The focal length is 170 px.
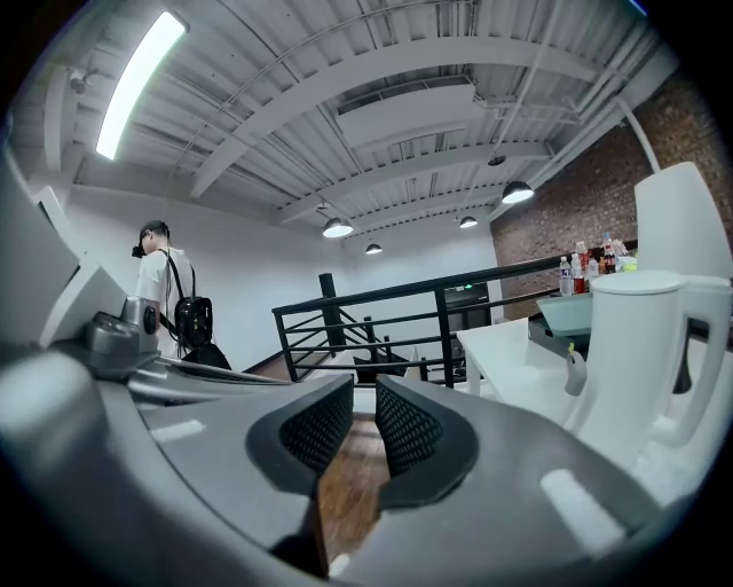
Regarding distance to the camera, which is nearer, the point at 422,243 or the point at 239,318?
the point at 239,318

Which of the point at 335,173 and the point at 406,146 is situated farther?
the point at 335,173

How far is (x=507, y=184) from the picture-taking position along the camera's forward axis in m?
3.485

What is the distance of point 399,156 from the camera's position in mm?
2456

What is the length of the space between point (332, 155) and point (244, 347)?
3.259 m

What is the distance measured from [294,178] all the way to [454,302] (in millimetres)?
5865

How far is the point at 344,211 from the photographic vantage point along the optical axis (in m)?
4.338

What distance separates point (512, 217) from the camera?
12.432 feet

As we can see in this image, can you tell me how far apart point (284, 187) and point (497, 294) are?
22.566ft

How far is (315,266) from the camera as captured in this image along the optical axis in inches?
177.45

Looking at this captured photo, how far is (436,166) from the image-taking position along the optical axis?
94.29 inches

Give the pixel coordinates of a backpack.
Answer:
(196, 321)

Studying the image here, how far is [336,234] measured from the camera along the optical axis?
2993mm

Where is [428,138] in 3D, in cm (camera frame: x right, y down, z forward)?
(100.6, -231.6, 204.6)

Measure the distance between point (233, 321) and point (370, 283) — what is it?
4.845m

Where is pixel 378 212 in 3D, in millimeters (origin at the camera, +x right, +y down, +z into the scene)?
(441, -2208, 4704)

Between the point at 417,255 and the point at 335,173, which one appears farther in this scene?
the point at 417,255

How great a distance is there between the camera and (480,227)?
5.248 m
